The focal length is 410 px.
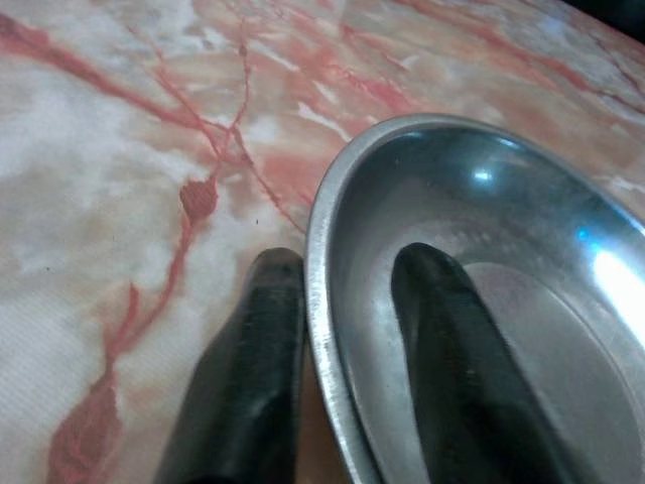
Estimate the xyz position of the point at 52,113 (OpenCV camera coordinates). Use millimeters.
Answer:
(-112, -53, 165)

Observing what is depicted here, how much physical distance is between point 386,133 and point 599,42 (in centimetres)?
58.8

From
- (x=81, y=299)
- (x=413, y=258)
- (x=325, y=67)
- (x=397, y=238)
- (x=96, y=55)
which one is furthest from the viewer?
(x=325, y=67)

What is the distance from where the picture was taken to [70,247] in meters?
0.131

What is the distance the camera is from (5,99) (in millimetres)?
162

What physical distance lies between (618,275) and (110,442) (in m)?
0.201

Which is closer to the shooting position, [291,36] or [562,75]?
[291,36]

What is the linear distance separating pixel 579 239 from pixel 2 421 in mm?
214

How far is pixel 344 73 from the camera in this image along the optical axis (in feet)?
0.861

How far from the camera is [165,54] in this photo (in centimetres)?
21.6

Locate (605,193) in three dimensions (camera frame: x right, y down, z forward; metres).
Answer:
(0.125, -0.022, 0.184)

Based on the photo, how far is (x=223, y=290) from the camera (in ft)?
0.453

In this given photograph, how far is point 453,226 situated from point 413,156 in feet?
0.127

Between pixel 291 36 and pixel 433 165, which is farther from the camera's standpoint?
pixel 291 36

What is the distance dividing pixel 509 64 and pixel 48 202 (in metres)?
0.389

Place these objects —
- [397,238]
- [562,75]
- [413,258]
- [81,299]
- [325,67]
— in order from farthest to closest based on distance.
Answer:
1. [562,75]
2. [325,67]
3. [397,238]
4. [81,299]
5. [413,258]

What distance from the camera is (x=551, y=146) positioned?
29.2 cm

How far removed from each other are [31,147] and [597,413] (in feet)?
0.769

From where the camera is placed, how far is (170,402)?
111mm

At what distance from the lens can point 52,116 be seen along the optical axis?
16.4cm

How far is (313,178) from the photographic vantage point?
18.8cm

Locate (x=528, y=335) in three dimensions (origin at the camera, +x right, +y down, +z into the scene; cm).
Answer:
(8.2, 3.8, 16.6)
